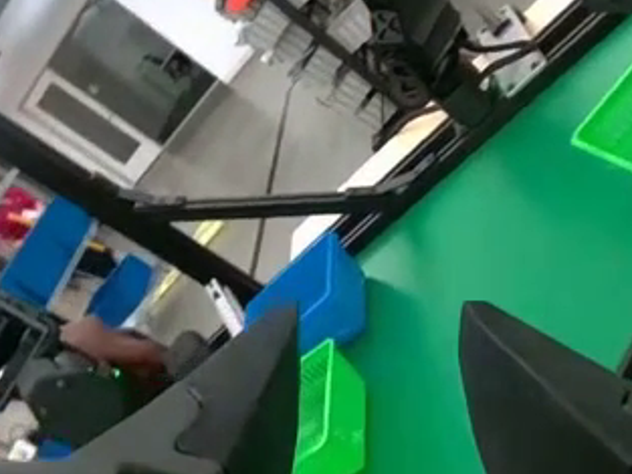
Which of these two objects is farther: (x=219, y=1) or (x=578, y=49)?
(x=219, y=1)

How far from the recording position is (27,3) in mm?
4863

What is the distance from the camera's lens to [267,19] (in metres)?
2.741

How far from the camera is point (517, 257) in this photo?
54.3 cm

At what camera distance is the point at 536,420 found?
0.078m

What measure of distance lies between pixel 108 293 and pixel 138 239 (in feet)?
11.820

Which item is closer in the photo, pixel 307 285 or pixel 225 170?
pixel 307 285

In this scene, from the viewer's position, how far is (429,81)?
65.9cm

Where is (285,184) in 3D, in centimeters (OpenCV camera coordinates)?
(-18.3, -32.2, 399.6)

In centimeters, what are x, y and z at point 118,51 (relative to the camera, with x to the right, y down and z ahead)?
(-157.3, -147.8, 514.3)

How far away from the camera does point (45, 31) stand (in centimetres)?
495.6

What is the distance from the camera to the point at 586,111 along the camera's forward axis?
1.896 ft

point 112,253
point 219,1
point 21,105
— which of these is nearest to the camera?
point 219,1

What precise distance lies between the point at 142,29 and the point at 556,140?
5.059 meters

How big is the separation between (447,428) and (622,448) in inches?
18.01

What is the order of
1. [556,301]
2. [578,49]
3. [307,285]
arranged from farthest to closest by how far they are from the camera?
[307,285] → [578,49] → [556,301]

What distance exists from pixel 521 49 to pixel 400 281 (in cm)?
27.5

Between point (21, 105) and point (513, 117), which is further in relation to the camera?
point (21, 105)

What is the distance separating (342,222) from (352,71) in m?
2.150

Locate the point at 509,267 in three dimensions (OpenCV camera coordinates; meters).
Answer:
(0.161, 0.025, 0.544)

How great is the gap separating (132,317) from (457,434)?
3.975 meters

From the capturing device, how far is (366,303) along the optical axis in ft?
2.298

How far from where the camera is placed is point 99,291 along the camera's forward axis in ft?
13.750
